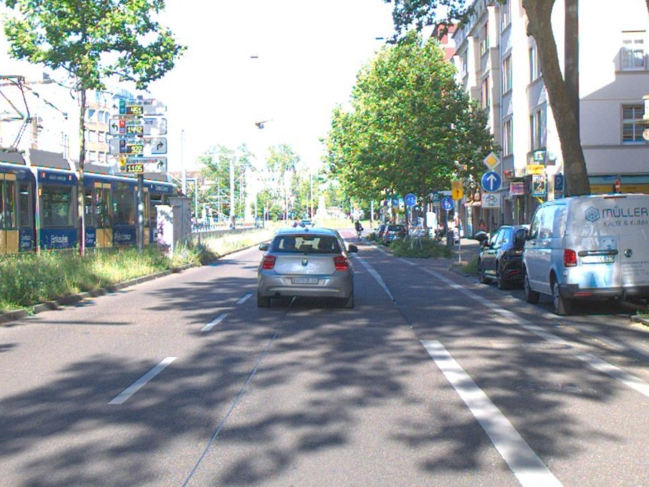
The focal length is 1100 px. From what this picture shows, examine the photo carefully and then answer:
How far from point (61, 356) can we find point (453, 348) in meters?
4.70

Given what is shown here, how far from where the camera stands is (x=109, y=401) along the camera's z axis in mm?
9499

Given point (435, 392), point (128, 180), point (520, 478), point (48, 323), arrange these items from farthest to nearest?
point (128, 180) → point (48, 323) → point (435, 392) → point (520, 478)

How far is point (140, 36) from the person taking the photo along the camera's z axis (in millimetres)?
27633

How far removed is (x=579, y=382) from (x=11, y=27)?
20.3 m

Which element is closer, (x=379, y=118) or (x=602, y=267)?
(x=602, y=267)

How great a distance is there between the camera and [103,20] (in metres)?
26.6

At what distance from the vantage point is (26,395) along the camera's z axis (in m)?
9.77

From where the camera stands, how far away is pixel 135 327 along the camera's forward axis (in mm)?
15758

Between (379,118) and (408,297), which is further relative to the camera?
(379,118)

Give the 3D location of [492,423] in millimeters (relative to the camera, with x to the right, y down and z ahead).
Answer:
(1299, 1329, 8594)

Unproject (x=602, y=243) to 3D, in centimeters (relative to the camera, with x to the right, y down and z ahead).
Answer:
(459, 0, 1820)

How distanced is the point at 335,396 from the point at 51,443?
2.98 m

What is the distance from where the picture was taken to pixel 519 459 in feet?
23.8

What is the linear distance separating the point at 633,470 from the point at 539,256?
13.9m

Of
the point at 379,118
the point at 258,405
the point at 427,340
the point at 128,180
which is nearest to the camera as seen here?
the point at 258,405

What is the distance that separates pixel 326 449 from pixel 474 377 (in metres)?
3.90

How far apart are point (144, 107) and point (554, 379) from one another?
2549cm

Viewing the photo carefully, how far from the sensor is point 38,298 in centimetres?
1873

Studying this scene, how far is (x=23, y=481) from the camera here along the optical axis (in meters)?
6.62

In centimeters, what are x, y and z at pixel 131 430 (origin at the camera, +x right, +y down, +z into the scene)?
(-142, 131, 815)

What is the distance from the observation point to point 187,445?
300 inches

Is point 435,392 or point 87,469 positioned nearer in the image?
point 87,469
